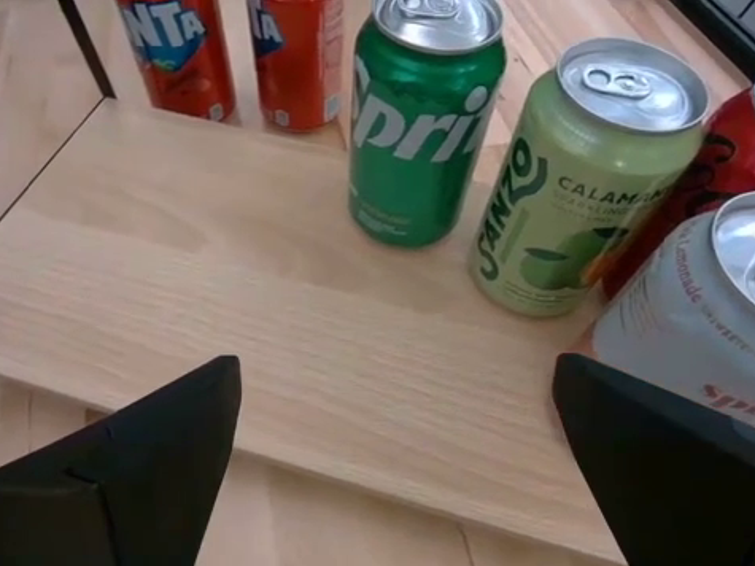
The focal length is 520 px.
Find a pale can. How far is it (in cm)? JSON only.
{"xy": [751, 314], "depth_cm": 13.8}
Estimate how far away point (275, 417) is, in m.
0.24
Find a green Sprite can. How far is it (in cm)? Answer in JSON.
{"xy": [418, 118], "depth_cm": 21.4}
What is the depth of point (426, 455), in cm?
23.7
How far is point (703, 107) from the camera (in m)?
0.18
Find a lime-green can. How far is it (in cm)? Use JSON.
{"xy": [587, 175], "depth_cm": 18.8}
